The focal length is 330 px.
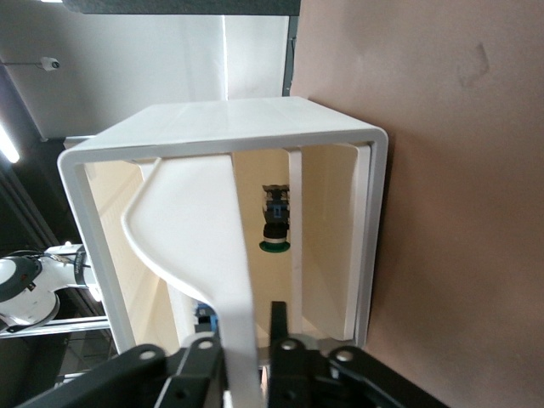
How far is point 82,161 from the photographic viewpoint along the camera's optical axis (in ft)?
0.919

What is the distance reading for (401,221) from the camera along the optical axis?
0.304 m

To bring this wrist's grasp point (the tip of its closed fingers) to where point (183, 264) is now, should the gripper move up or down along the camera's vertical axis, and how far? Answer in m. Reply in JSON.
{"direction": "up", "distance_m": 0.037}

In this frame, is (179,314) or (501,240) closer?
(501,240)

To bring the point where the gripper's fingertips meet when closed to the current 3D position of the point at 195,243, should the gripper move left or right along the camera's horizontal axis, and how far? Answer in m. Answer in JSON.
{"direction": "left", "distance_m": 0.027}

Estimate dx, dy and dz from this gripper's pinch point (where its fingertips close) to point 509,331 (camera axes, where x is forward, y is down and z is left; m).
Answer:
(0.026, 0.010, -0.147)

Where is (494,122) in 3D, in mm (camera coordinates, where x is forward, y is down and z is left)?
(192, -50, -129)

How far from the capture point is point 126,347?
358 millimetres

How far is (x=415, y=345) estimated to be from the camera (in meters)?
0.292

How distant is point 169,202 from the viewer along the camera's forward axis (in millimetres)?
202

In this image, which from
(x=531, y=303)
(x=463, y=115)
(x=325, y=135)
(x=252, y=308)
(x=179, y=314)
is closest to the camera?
(x=252, y=308)

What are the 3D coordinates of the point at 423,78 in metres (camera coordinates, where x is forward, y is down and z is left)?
(0.257, -0.102, -0.117)

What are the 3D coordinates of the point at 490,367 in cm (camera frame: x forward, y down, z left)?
(20.6, 10.1, -13.6)

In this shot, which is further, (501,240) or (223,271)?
(501,240)

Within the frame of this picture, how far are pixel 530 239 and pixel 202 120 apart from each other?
13.13 inches

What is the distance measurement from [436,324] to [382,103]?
0.208 m

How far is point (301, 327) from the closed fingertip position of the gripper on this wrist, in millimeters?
256

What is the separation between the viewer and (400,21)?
11.20 inches

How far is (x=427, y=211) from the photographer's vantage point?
0.264m

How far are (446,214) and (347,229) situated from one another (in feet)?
0.508

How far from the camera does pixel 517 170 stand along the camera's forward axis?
179mm

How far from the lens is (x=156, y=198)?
21.0 cm

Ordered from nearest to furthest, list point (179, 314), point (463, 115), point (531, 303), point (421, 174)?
point (531, 303), point (463, 115), point (421, 174), point (179, 314)

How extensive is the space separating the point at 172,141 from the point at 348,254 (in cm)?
23.7

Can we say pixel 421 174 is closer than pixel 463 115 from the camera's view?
No

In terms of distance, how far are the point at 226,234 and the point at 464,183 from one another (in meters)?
0.164

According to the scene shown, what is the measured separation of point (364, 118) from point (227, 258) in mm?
285
